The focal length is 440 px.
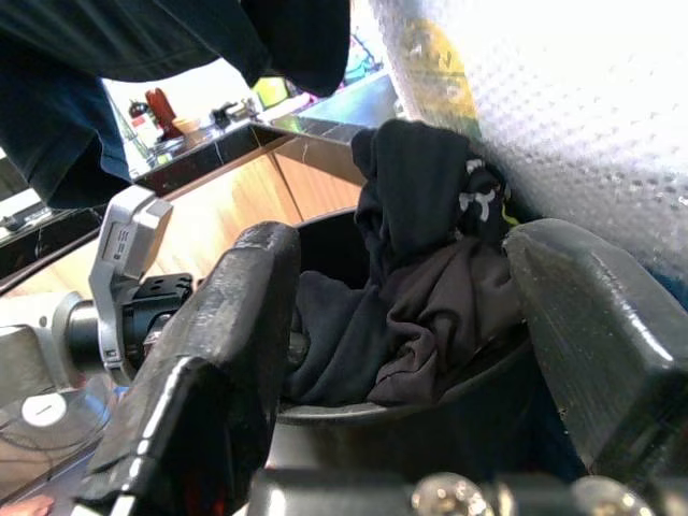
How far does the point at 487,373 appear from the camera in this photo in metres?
0.218

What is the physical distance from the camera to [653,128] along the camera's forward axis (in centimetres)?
19.5

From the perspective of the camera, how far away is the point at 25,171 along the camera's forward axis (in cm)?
44.0

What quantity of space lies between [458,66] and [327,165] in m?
0.663

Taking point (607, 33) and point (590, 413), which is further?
point (607, 33)

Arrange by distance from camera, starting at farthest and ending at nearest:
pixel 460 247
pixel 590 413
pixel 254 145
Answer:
pixel 254 145, pixel 460 247, pixel 590 413

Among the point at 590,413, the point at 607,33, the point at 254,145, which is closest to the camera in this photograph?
the point at 590,413

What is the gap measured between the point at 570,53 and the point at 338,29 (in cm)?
17.8

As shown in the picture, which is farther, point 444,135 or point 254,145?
point 254,145

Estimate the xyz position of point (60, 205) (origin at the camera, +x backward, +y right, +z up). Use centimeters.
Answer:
(-48.5, -32.0, 4.9)

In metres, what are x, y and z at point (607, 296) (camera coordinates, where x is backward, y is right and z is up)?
(-0.064, 0.040, -0.007)

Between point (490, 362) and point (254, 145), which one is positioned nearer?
point (490, 362)

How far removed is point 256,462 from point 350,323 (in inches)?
7.05

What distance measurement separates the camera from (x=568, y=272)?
0.237 feet

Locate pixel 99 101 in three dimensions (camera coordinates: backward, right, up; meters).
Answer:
(-0.502, -0.286, 0.173)

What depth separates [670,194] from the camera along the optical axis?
20.8cm

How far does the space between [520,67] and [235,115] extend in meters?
1.290

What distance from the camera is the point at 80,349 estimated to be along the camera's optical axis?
252 mm

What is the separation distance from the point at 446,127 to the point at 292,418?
26.8 centimetres

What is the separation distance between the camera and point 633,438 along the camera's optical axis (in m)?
0.061

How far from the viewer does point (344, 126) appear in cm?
87.9

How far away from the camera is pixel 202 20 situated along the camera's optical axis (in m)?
0.273

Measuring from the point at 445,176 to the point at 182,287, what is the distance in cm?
18.8
